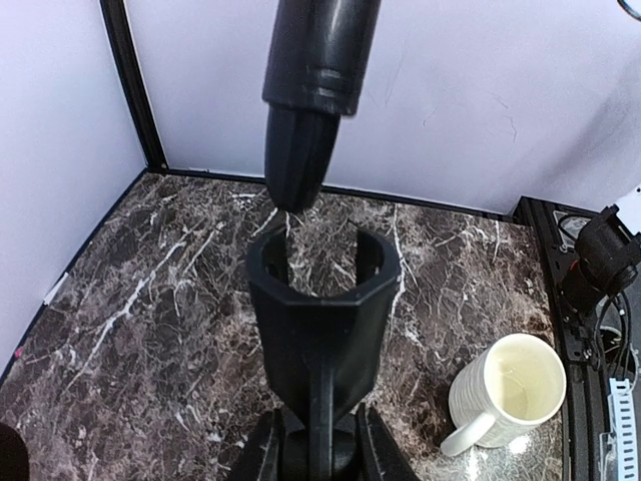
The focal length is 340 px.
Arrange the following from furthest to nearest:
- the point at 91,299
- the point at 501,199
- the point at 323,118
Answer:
the point at 501,199 > the point at 91,299 > the point at 323,118

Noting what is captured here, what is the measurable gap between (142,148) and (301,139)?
650 mm

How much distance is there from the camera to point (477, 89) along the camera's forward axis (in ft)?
1.417

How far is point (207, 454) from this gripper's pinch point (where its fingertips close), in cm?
27.4

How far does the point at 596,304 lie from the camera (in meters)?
0.338

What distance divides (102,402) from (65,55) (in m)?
0.496

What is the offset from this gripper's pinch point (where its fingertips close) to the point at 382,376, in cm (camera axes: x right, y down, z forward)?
(7.3, 9.0, 25.3)

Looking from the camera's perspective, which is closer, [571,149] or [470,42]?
[470,42]

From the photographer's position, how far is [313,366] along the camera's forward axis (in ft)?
0.231

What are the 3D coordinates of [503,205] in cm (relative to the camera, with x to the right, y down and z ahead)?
(35.2, -6.6, 56.5)

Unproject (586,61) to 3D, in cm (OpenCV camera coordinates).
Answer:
(39.8, -26.1, 33.9)

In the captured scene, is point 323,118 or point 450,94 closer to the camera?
point 323,118

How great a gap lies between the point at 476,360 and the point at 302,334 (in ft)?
0.944

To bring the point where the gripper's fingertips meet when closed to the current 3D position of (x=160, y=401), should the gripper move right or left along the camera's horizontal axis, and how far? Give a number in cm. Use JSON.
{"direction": "left", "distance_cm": 16.9}

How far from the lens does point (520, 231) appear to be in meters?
0.480

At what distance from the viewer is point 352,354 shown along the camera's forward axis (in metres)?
0.071

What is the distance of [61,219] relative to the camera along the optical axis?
0.453 meters

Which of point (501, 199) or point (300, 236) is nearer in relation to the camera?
point (300, 236)

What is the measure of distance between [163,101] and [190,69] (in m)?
0.098

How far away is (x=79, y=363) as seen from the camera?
1.144 ft

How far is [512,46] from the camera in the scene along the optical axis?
368 mm

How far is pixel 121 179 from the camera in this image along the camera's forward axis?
588mm

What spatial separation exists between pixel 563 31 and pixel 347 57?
47.4 centimetres

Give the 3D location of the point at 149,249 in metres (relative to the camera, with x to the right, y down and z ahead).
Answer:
(-0.242, 0.011, 0.475)

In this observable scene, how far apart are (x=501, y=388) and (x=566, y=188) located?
1.335 ft

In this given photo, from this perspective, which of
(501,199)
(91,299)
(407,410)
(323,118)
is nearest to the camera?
(323,118)

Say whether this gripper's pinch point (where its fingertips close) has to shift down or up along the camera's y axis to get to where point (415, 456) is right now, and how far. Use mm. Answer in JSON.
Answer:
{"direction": "down", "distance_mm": 157}
